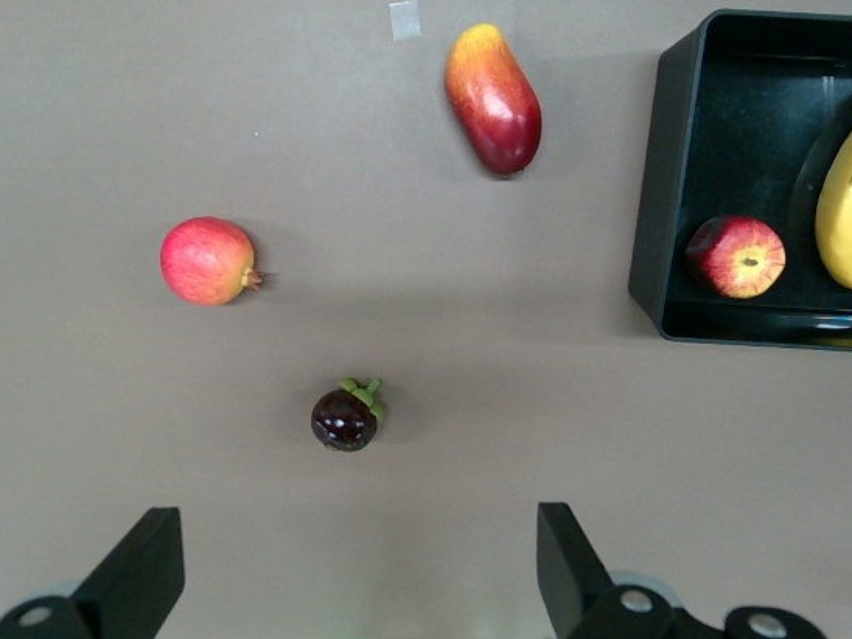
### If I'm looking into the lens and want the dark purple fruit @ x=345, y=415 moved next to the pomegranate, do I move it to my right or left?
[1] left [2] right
2

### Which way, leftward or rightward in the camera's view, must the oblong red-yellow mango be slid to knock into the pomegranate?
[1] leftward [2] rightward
1

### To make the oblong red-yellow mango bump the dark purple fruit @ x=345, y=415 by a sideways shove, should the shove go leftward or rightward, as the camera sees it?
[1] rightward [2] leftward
2

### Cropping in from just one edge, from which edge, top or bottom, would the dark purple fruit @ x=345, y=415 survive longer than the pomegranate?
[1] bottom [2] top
2

